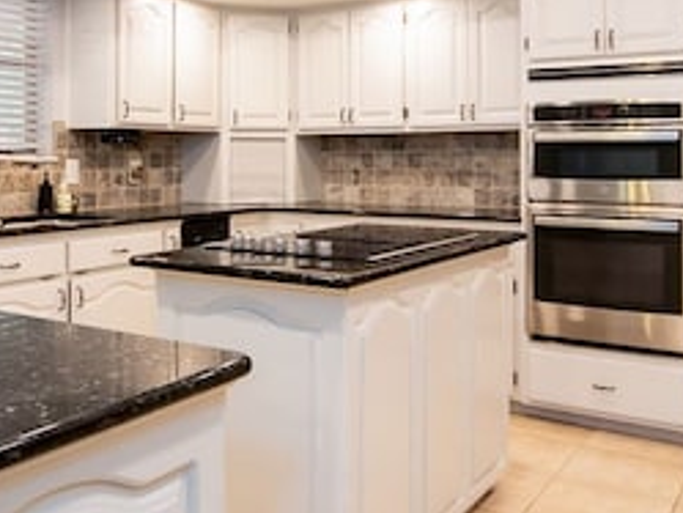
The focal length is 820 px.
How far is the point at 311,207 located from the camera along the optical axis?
468 cm

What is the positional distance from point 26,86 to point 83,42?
14.7 inches

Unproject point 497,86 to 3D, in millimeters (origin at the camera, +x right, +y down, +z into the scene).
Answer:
(805, -896, 4242)

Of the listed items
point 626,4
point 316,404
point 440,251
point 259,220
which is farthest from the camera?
point 259,220

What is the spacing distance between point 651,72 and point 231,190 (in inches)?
93.1

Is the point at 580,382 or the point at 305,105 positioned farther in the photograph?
the point at 305,105

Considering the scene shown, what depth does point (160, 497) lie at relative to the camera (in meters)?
1.16

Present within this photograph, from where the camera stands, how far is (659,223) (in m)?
3.62

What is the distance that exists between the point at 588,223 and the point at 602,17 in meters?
0.93

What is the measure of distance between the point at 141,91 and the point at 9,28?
0.73 m

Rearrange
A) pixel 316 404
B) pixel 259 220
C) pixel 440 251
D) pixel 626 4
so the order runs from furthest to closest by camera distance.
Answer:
pixel 259 220 > pixel 626 4 > pixel 440 251 > pixel 316 404

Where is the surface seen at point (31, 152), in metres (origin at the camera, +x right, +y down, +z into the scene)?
(-1.60, -0.54, 4.08)

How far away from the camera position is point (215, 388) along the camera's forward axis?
1231mm

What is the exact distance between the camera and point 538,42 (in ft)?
12.5

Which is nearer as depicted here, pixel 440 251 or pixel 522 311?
pixel 440 251

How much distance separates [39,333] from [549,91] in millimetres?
2959

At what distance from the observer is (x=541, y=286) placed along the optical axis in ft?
12.9

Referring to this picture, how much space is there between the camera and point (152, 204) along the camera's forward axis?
469 centimetres

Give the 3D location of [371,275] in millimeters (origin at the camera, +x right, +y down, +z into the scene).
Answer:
(70, 38, 2080)

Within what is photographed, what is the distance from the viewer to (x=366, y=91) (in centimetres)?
460

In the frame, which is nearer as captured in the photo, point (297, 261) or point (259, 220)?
point (297, 261)

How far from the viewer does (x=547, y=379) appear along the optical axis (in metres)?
4.00

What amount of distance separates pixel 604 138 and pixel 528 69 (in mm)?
478
